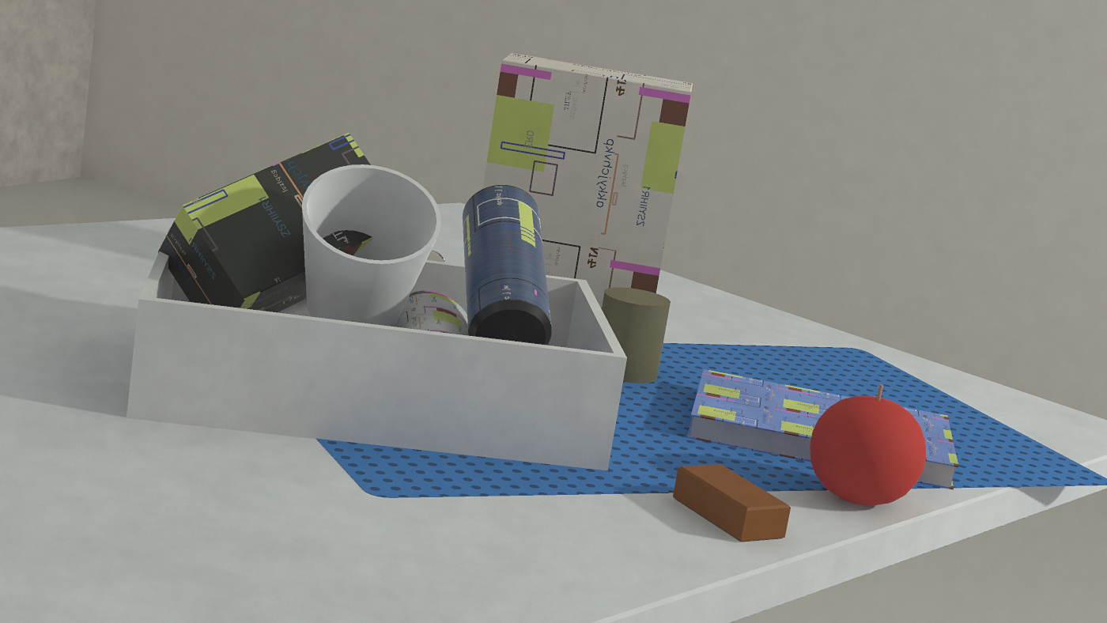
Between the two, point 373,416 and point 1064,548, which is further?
point 1064,548

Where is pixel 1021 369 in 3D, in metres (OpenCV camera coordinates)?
(1.126, 0.140, 4.386)

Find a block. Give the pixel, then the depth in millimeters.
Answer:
[731, 503], 1074 millimeters

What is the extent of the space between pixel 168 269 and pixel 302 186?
109 millimetres

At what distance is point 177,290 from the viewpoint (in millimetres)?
1291

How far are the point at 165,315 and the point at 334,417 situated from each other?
12.0cm

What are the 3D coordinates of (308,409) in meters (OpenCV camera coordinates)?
(-0.151, 0.061, 1.124)

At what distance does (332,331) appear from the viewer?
1.11 meters

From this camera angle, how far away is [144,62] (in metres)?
5.42

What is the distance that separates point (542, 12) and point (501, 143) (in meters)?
3.48

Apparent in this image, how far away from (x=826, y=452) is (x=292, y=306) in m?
0.40

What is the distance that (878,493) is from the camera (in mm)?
1143

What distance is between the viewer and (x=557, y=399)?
1.14 metres

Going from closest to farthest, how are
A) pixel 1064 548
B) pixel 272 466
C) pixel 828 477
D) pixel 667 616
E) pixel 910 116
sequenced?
pixel 667 616, pixel 272 466, pixel 828 477, pixel 1064 548, pixel 910 116

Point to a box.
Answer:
[591,164]

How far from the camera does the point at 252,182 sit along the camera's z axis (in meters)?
1.19

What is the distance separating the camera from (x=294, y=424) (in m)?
1.12

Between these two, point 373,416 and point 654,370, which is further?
point 654,370

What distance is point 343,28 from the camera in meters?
5.10
